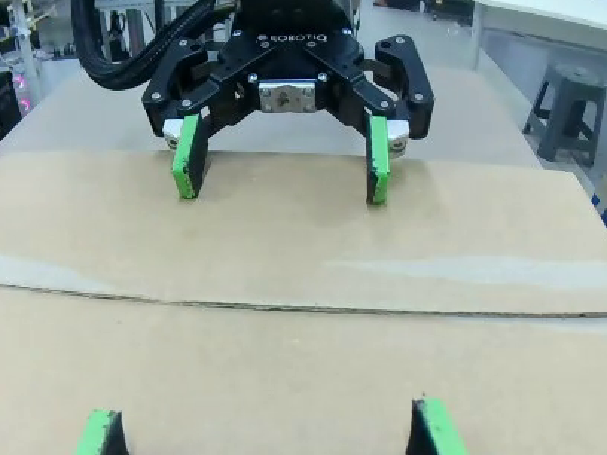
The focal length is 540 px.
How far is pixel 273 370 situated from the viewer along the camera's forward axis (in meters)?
0.18

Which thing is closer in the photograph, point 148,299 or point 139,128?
point 148,299

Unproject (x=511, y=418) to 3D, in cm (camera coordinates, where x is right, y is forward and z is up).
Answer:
(7.0, 16.1, -6.1)

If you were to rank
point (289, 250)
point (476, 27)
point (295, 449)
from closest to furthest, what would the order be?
point (295, 449) → point (289, 250) → point (476, 27)

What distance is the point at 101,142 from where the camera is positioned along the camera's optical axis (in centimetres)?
53.8

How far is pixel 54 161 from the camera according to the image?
292 millimetres

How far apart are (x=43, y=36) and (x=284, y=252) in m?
2.36

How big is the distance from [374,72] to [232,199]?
0.385 ft

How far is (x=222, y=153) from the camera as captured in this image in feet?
0.97

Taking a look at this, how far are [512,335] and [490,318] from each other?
11 mm

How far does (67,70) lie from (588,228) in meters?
2.14

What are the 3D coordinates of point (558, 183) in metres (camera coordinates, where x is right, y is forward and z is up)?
(0.147, 0.286, 0.027)

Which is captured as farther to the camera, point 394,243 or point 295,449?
point 394,243

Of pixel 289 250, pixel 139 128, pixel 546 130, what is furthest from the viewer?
pixel 546 130

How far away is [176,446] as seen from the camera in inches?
5.89

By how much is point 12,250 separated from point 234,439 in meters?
0.15

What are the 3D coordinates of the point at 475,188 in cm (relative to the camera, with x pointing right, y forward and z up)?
(9.1, 27.5, 2.1)

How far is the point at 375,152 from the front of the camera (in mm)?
251

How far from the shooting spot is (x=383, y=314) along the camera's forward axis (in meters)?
0.20

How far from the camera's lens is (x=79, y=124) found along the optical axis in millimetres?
576

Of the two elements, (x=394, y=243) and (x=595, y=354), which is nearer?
(x=595, y=354)

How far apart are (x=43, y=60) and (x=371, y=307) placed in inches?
85.68

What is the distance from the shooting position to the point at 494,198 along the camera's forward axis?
269 millimetres
